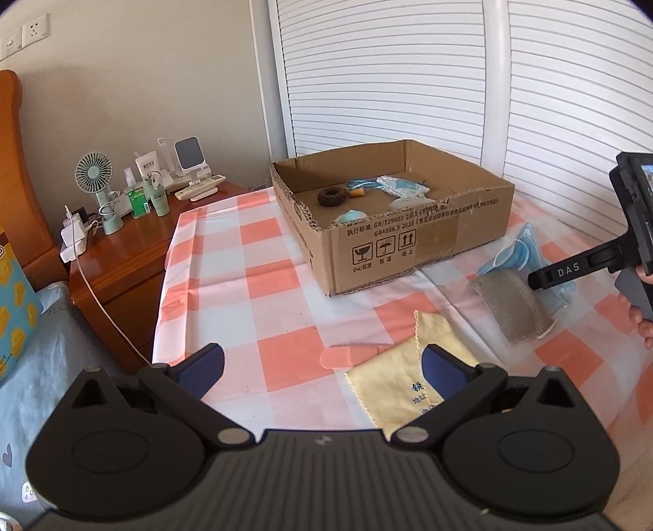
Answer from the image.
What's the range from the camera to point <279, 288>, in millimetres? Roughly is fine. around 320 mm
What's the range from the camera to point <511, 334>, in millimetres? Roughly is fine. around 222 mm
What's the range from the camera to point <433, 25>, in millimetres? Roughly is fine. around 450 mm
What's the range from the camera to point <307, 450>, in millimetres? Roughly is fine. around 55 mm
